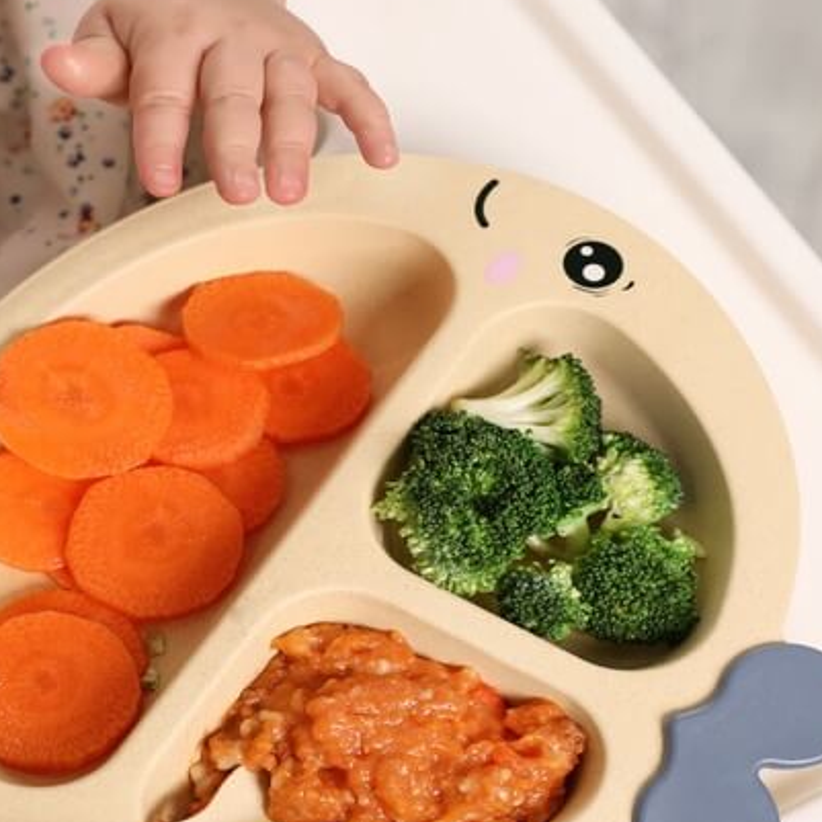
[request] If I'm looking through this camera, how far away is the carrot slice at <76, 398>, in millimeters? Number only.
[reply] 805
[request] Give me the range from the camera to the spot at pixel <154, 632>. Use millimeters. Number only.
[reply] 810
[request] From this vantage point, how far off is the divided baby plate at <320, 564>, in millimeters? Number only.
[reply] 786
[request] How far is it from the spot at pixel <154, 632> over to the carrot slice at <76, 398>, in millimeters? Number only.
[reply] 58
